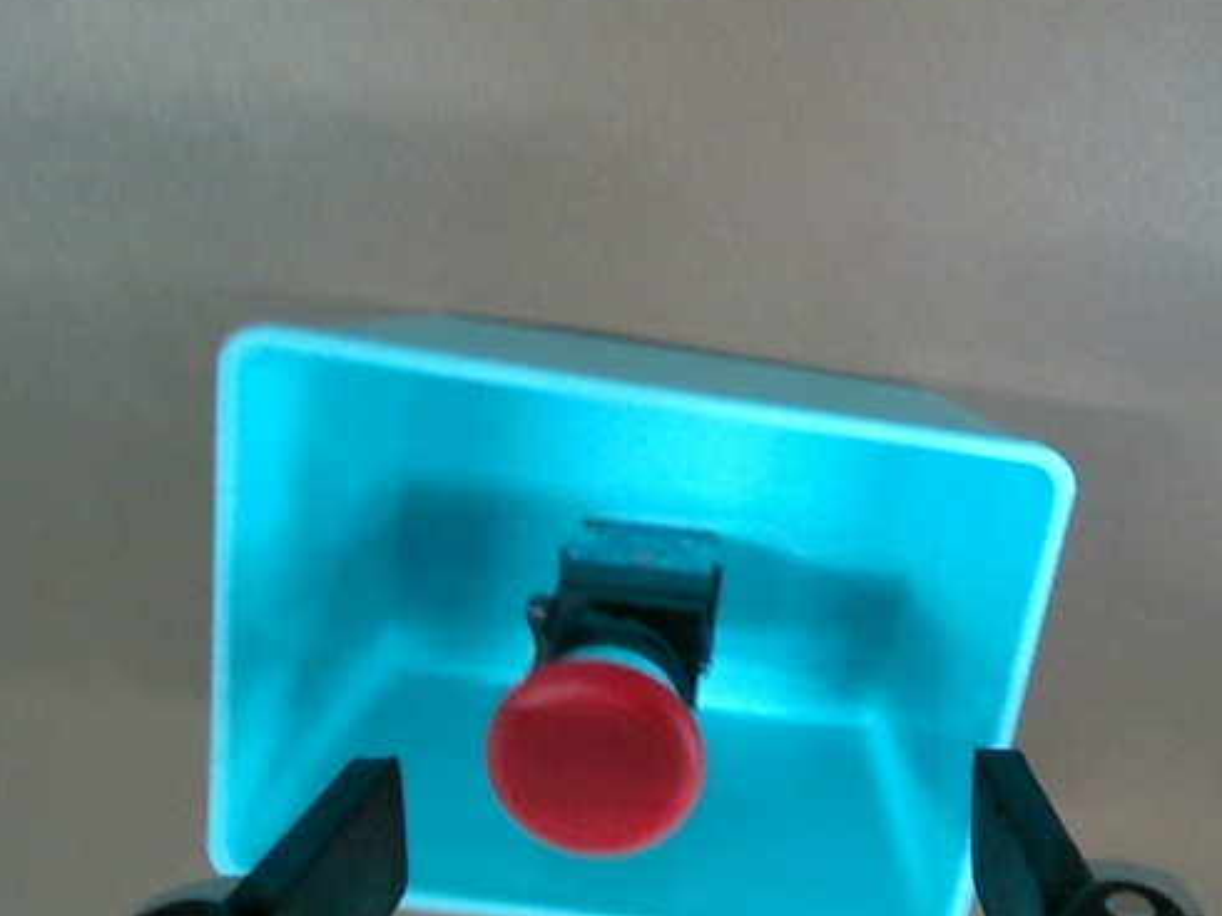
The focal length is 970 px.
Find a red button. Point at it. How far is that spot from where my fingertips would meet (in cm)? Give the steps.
Where the fingertips would meet: pixel (693, 776), depth: about 16.4 cm
Red button: pixel (593, 747), depth: about 16.3 cm
Ahead = object depth - fingertip depth = 16.3 - 16.4 = -0.1 cm
Right of the fingertips: about -1.7 cm
Down from the fingertips: about -0.5 cm
Total distance = sqrt(ahead^2 + right^2 + down^2) = sqrt((-0.1)^2 + (-1.7)^2 + (-0.5)^2) = 1.8 cm
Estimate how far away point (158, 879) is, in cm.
26.1
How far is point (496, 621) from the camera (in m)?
0.243
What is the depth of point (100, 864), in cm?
26.0
